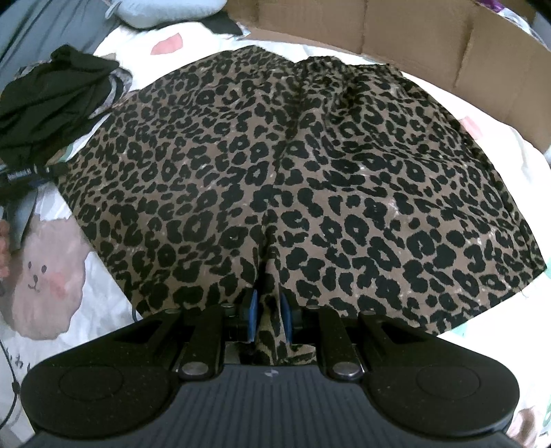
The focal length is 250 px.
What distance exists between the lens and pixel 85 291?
0.21 m

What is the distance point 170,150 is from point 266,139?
11.7 cm

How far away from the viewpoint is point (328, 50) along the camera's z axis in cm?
39.3

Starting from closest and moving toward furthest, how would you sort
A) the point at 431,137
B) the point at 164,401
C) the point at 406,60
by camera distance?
the point at 164,401, the point at 431,137, the point at 406,60

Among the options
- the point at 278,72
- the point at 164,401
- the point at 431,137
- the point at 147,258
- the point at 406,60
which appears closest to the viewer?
the point at 164,401

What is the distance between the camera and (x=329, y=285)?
7.90 inches

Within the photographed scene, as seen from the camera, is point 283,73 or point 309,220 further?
point 283,73

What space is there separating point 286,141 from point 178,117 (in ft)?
0.53

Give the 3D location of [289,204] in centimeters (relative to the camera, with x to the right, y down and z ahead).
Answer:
(1.6, -2.4, 23.7)

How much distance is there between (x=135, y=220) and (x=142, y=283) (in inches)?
2.99

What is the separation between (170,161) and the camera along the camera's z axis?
279 mm

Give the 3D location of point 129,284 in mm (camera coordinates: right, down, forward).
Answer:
(-133, 50, 208)

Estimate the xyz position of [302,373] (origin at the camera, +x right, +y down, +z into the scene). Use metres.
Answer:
(0.007, 0.035, 0.055)

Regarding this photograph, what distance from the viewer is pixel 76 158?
290 mm

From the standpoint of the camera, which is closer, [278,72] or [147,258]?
[147,258]

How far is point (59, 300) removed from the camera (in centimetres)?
20.9

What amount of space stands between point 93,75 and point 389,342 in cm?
49.7

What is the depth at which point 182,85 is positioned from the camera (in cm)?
34.1

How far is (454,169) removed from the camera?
0.24 meters

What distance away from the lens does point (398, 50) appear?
1.191 ft

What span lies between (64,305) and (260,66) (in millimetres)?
425

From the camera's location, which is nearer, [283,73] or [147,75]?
[283,73]

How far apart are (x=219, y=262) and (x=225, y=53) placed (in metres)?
0.36
